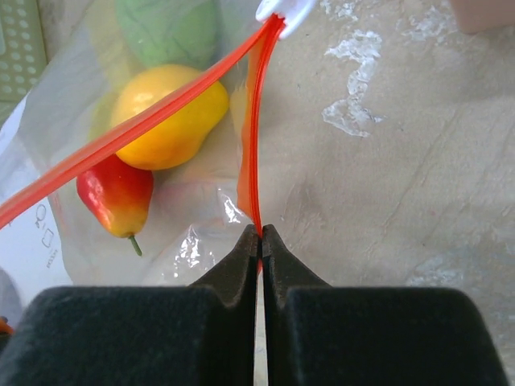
side offset the red-yellow pear located at (116, 193): Left: 11.4cm
sideways offset of the yellow fruit located at (179, 133) from fingertips: Left: 5.6cm
distance from camera to the red-yellow pear located at (116, 193): 24.7cm
